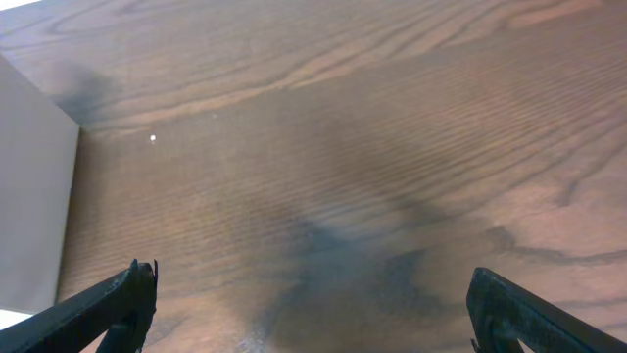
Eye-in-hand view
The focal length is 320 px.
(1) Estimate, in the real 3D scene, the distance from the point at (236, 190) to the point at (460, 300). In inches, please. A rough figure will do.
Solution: Looks like 7 inches.
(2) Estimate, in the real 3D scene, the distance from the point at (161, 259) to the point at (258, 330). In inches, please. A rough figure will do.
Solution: Looks like 4 inches.
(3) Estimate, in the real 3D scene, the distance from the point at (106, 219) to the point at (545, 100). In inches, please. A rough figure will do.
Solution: Looks like 14 inches.
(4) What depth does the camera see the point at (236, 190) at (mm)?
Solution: It's 250 millimeters away.
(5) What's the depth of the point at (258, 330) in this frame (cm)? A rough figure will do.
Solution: Estimated at 19 centimeters.
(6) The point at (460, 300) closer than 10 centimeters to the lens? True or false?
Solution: false
